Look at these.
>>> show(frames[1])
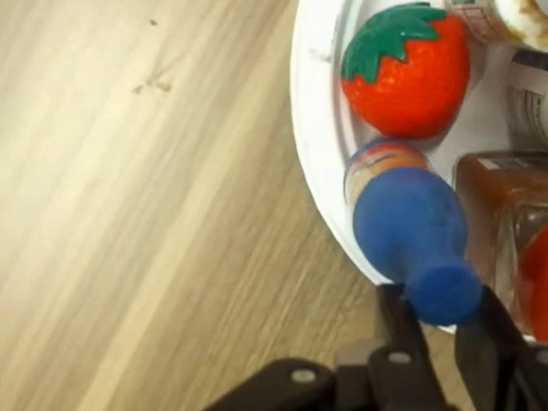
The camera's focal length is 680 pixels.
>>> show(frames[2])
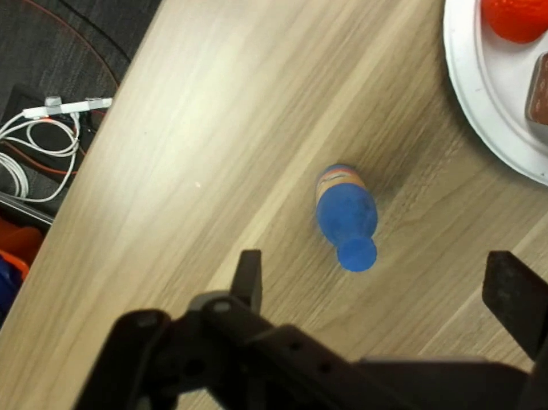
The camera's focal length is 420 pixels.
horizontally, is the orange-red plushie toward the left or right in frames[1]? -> right
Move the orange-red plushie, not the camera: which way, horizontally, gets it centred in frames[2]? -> left
